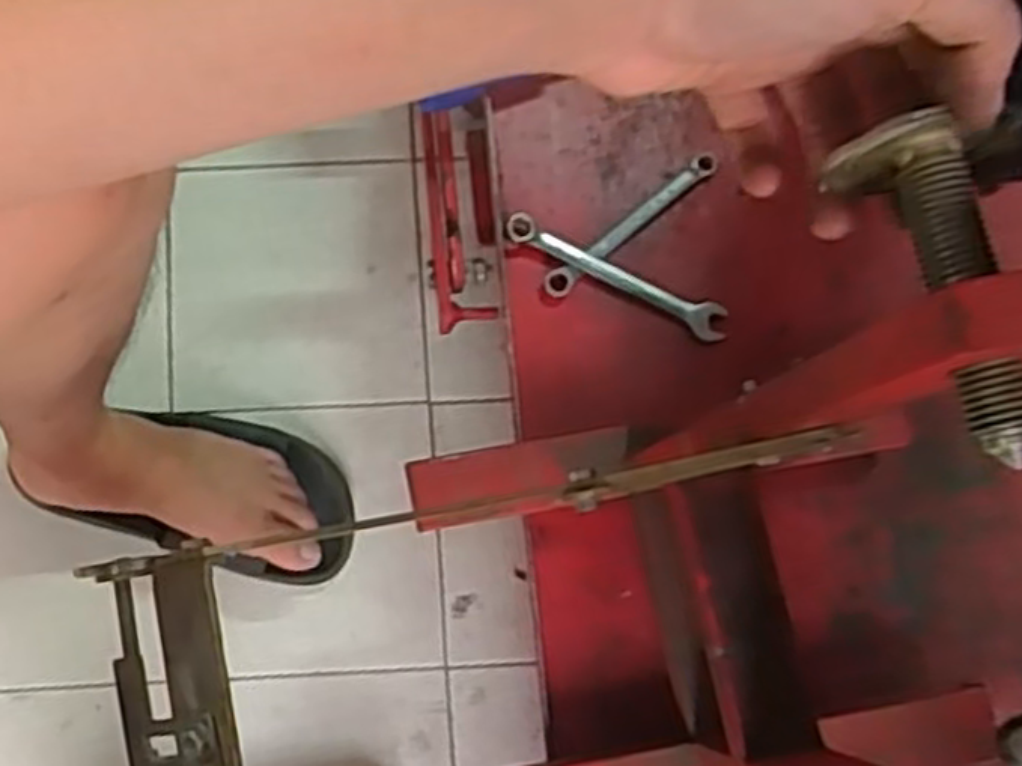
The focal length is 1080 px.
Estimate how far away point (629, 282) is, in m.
0.67
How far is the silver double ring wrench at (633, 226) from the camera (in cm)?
67.6
